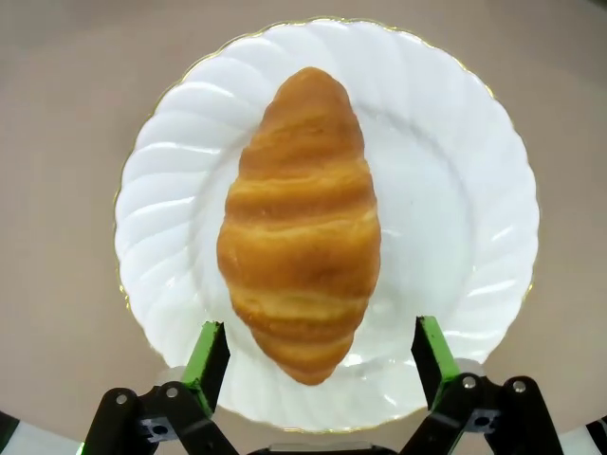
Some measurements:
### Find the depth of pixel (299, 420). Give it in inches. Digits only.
7.4

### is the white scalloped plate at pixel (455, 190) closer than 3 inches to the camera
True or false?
False.

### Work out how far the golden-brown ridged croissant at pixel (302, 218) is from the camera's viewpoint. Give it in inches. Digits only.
4.9

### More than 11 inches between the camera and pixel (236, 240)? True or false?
False.

